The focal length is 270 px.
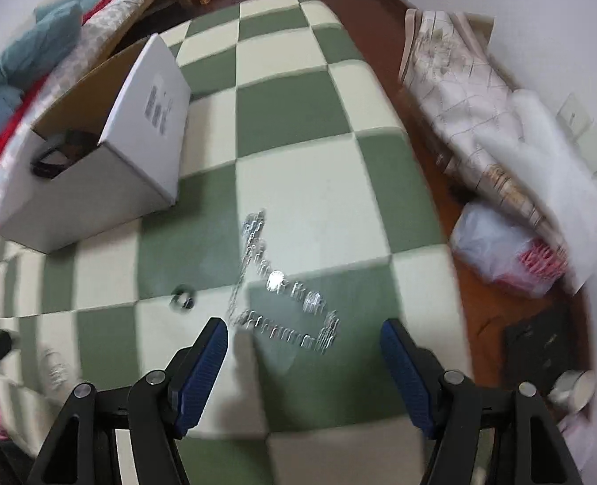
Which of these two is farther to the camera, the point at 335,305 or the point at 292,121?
the point at 292,121

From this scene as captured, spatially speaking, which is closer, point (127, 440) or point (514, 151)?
point (127, 440)

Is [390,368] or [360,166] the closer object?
[390,368]

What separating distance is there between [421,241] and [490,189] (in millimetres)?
404

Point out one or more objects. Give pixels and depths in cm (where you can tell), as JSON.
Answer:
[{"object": "folded mat", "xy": [461, 98], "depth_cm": 41.7}, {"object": "sparkly silver bracelet", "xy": [279, 292]}, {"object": "plastic bag", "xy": [505, 244], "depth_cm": 42.0}]

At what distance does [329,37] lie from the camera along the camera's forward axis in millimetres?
204

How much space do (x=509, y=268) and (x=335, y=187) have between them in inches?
18.88

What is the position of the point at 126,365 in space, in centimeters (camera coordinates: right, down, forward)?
(-11.2, 7.8, 13.8)

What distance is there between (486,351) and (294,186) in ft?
1.99

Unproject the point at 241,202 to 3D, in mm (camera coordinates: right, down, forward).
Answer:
(-34, -24, 158)

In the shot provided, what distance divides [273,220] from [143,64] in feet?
0.45

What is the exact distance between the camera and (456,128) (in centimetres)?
43.9

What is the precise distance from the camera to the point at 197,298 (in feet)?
0.47

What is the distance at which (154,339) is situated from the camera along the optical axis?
0.460 feet

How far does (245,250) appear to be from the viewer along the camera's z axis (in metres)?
0.15

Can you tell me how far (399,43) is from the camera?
2.786 feet

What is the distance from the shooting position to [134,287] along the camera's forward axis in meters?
0.15

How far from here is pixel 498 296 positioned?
0.51m
